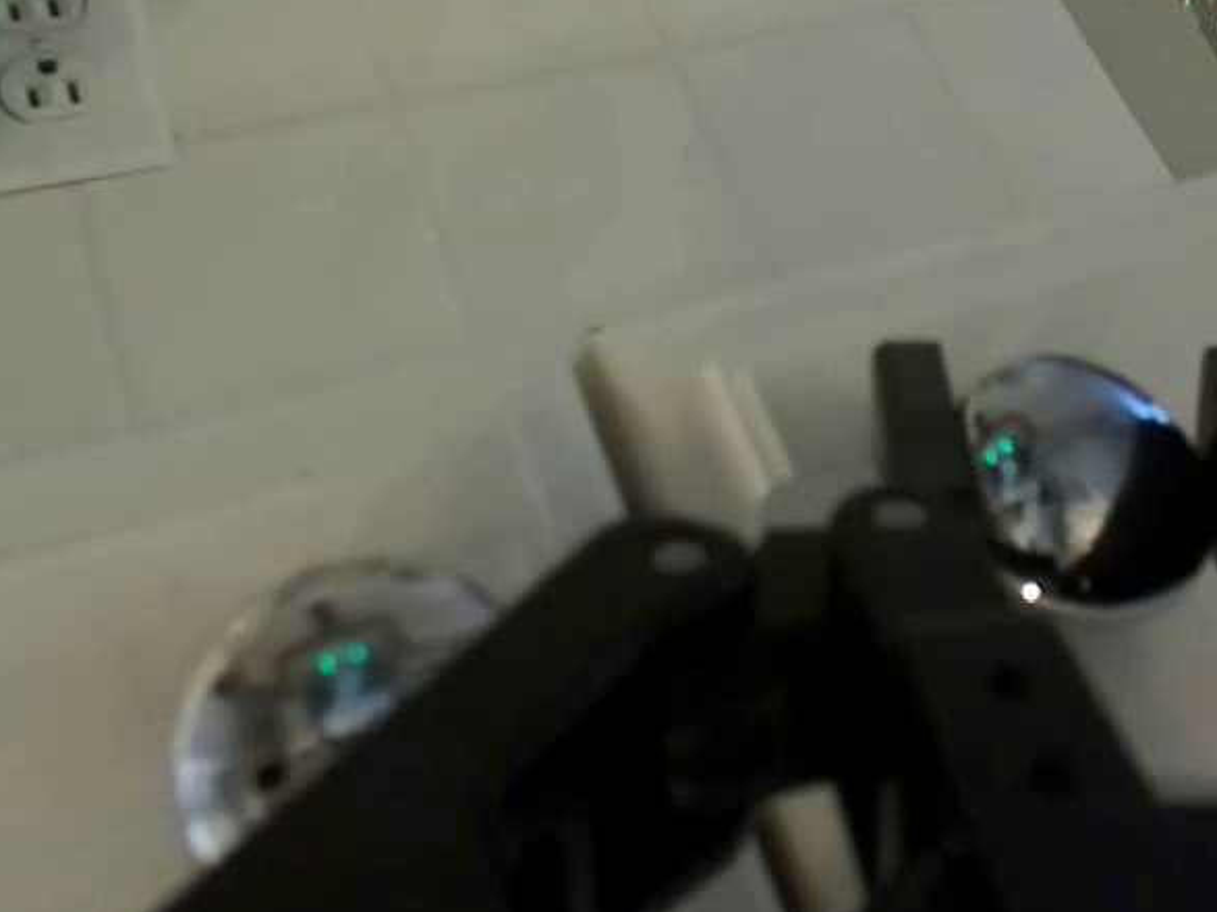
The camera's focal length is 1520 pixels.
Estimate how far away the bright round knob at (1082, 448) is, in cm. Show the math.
True size ≈ 2.9 cm
Endpoints: (1064, 355), (1115, 607)
Size in the image = √((1115 − 1064)² + (607 − 355)²) = 257 px
Depth = focal length × true size ÷ size in the image = 1520 × 2.9 ÷ 257 = 17.2 cm
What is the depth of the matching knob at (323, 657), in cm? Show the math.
True size ≈ 2.9 cm
Endpoints: (172, 787), (430, 566)
Size in the image = √((430 − 172)² + (787 − 566)²) = 340 px
Depth = focal length × true size ÷ size in the image = 1520 × 2.9 ÷ 340 = 13.0 cm
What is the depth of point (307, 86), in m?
0.534
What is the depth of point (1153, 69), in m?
0.660
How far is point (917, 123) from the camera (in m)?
0.607
